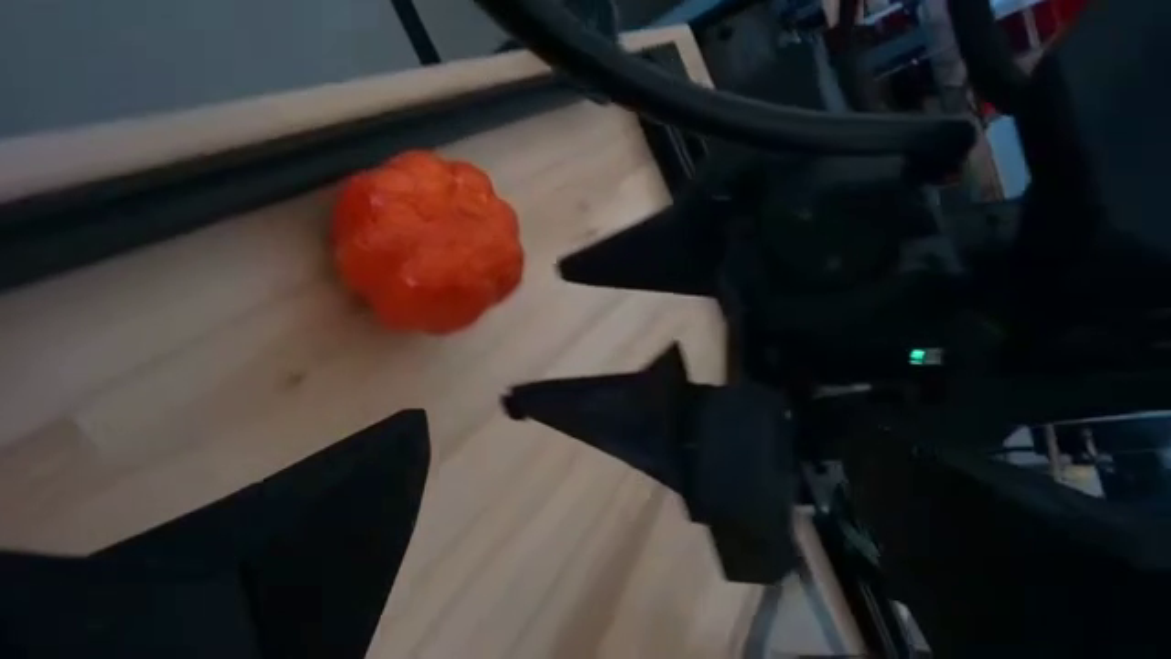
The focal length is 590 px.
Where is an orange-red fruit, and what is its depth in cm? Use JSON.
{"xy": [429, 255], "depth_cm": 22.2}
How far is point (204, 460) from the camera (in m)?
0.198
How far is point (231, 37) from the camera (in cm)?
22.8
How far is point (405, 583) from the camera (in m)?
0.244
